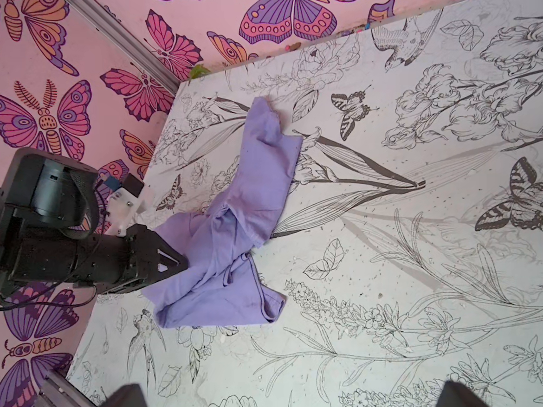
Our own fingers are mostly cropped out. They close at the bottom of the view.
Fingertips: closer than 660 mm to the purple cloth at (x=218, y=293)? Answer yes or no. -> Yes.
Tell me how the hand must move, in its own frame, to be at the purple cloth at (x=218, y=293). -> 116 mm left, then 223 mm down, then 335 mm forward.
